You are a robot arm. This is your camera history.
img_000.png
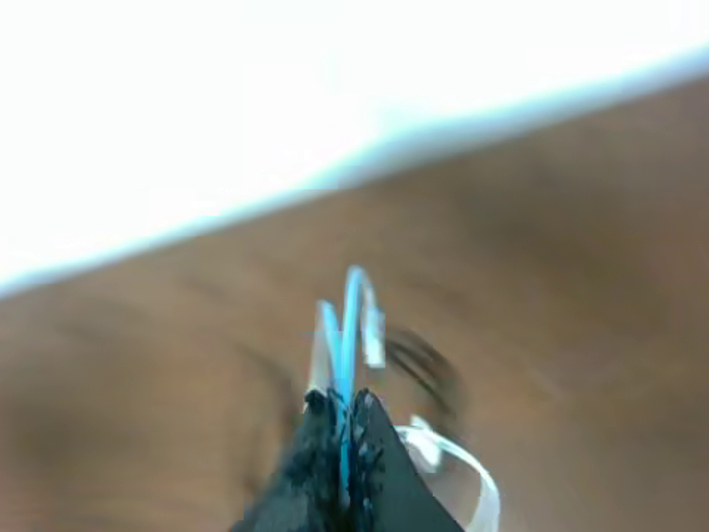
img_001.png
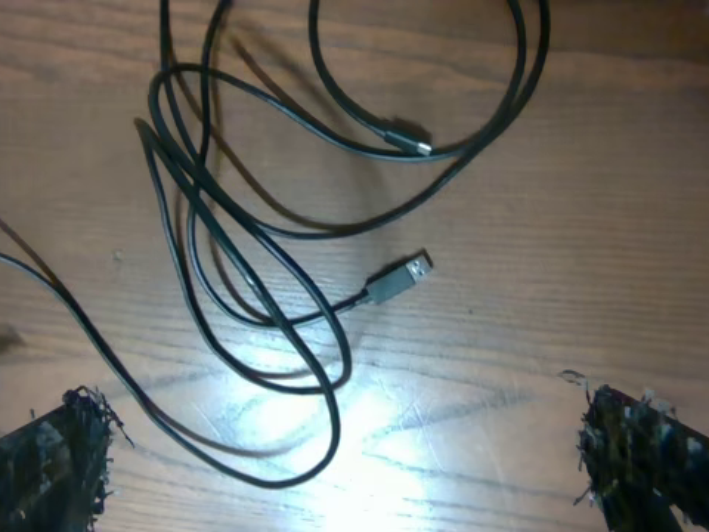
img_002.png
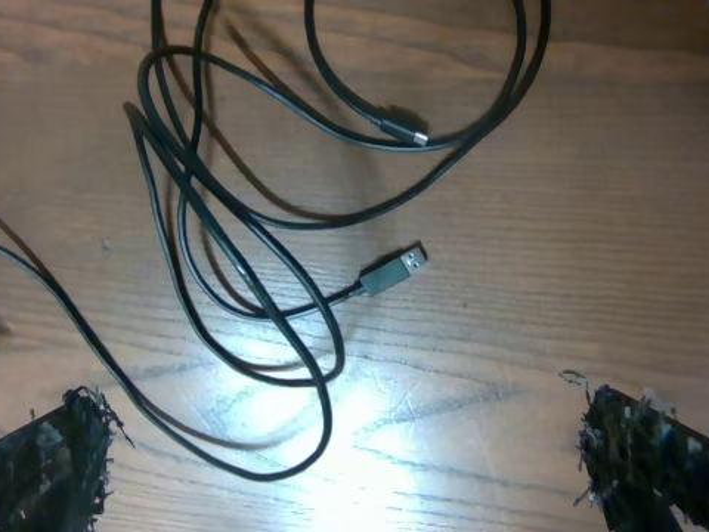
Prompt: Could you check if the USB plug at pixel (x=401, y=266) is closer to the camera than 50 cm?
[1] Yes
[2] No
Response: [1] Yes

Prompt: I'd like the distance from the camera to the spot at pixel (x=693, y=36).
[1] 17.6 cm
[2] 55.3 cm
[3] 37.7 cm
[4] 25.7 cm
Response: [4] 25.7 cm

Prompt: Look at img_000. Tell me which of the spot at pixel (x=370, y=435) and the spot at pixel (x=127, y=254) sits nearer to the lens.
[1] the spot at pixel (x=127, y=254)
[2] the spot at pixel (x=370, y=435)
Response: [2] the spot at pixel (x=370, y=435)

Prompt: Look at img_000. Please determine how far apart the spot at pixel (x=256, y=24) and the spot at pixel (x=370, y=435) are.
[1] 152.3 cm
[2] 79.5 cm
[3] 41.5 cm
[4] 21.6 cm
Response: [3] 41.5 cm

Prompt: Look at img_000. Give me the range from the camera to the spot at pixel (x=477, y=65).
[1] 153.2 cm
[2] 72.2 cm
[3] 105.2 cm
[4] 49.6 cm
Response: [4] 49.6 cm

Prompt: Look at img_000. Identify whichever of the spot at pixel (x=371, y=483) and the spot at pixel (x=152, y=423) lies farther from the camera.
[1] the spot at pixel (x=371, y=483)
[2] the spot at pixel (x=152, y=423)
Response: [2] the spot at pixel (x=152, y=423)

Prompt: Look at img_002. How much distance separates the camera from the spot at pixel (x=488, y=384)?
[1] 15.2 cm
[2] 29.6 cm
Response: [2] 29.6 cm

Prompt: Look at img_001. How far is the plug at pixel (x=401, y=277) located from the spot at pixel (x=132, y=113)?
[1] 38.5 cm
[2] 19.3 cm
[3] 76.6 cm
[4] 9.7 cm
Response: [2] 19.3 cm

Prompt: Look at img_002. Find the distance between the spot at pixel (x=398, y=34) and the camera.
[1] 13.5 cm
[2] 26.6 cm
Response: [2] 26.6 cm

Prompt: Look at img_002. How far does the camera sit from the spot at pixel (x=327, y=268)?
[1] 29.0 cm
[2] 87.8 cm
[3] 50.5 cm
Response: [1] 29.0 cm

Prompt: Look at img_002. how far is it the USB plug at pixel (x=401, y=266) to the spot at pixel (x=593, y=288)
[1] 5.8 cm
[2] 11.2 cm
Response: [2] 11.2 cm

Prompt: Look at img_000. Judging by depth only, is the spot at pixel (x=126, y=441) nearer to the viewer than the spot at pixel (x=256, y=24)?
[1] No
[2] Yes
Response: [1] No

